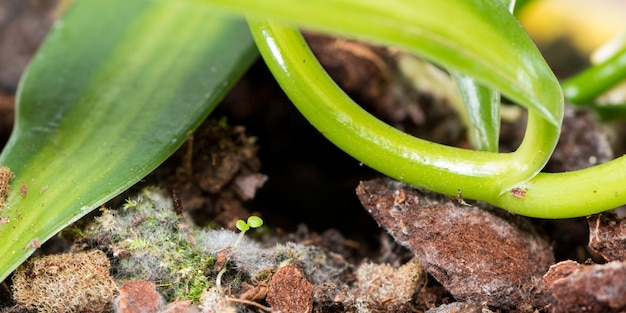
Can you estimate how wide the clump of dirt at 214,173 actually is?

1.2 centimetres.

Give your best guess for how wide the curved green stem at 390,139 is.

0.5 centimetres.

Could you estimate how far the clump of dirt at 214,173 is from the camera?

12.3 centimetres.

